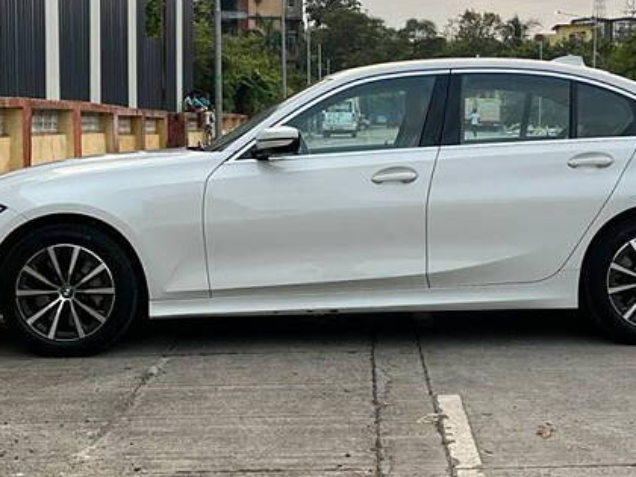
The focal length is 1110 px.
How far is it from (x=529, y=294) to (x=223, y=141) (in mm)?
2045

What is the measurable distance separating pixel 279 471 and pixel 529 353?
96.4 inches

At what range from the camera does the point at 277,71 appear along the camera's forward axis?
79.1 m

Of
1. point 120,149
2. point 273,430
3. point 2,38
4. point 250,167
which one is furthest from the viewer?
point 120,149

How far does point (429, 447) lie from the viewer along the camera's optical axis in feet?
15.4

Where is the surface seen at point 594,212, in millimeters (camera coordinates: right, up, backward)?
(1619, 150, -6411)

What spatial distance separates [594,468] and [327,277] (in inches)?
92.4

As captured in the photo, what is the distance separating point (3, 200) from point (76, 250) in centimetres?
51

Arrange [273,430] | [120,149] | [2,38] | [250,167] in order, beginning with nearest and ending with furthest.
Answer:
[273,430] → [250,167] → [2,38] → [120,149]

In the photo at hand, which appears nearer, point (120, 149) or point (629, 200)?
point (629, 200)

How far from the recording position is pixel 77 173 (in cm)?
645

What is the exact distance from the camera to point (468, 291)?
6.47 metres

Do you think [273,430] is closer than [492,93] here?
Yes

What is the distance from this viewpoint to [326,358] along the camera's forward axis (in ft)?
21.0

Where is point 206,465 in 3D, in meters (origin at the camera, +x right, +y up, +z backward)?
(-0.45, -0.92, -4.53)

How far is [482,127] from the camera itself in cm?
655

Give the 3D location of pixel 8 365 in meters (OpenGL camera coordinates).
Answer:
(-1.76, -0.72, -6.39)

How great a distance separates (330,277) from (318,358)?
0.47 metres

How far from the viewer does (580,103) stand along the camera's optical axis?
21.6 ft

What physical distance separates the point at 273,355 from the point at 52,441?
185 cm

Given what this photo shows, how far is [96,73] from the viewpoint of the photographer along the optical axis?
26.7 meters

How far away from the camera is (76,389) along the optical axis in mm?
5790

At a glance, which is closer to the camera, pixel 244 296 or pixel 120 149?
pixel 244 296
